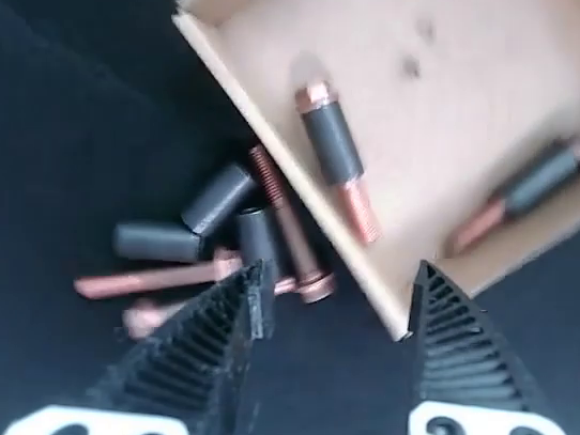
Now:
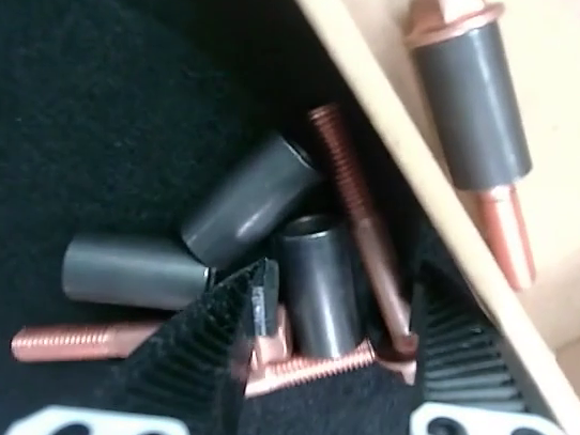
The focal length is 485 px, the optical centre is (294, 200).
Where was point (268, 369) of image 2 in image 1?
hidden
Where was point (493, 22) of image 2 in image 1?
[336, 101]
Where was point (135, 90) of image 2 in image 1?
[145, 135]
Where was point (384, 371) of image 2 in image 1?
[296, 306]
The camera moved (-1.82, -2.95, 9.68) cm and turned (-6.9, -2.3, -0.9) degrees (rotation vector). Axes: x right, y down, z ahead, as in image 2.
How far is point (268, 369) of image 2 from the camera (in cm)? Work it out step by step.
Match in image 1: hidden, so can't triangulate
Depth by eye ≈ 13.8 cm
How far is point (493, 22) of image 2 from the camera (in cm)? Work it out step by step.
Match in image 1: (336, 101)
Lens distortion: small
With the camera's turn undone = (336, 101) rotated by (6.9, 2.3, 0.9) degrees = (360, 39)
Parallax in x = 360 − 493 = -133 px
Pixels from centre = 360 − 294 = 66 px
Depth = (focal length × move right − pixels from centre × move ahead) ÷ parallax = (485 × (-1.82) − 66 × 9.68) ÷ (-133) = (-882.7 − 638.88) ÷ (-133) = -1521.58 ÷ (-133) = 11.4 cm
